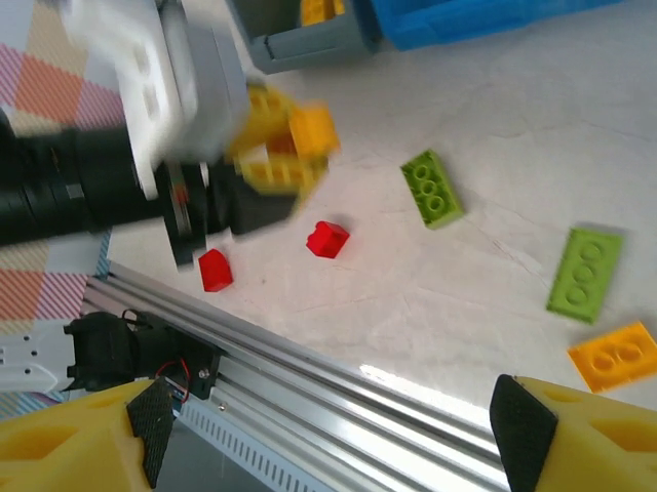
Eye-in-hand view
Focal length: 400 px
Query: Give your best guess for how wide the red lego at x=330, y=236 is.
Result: 3.3 cm.
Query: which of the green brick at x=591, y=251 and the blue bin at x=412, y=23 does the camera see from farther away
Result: The blue bin.
